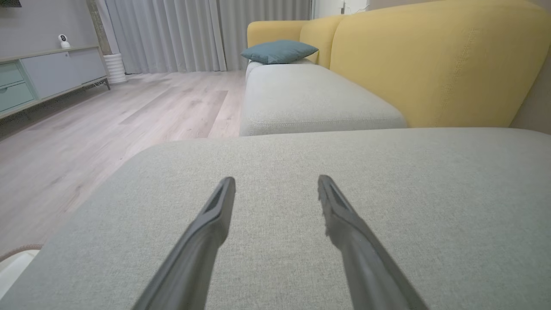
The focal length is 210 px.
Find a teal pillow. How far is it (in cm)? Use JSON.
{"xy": [284, 51], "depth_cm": 160.1}
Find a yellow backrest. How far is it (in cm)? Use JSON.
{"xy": [446, 56], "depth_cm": 58.1}
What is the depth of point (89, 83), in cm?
217.0
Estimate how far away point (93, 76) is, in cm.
222.6
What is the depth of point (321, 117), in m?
0.67
